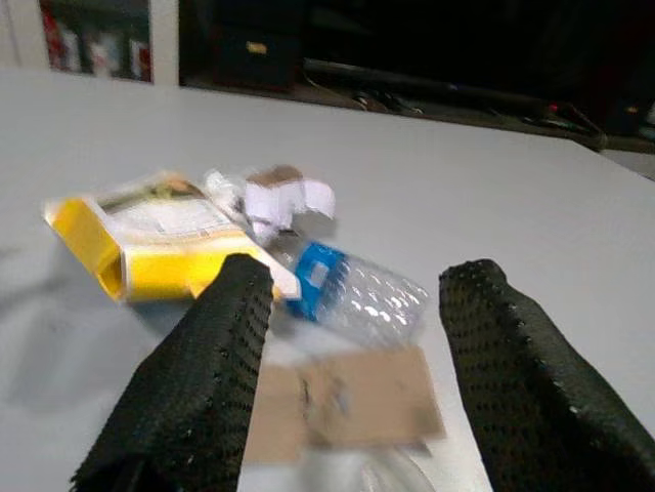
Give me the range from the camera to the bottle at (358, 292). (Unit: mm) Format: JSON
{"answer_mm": 275}

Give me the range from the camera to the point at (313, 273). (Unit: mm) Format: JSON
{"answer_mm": 275}

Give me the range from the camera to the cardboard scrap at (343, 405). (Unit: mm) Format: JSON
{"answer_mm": 229}

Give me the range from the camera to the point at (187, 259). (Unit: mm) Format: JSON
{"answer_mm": 219}

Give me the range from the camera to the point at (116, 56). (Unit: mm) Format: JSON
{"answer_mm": 1114}

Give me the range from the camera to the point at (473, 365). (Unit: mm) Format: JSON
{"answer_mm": 87}

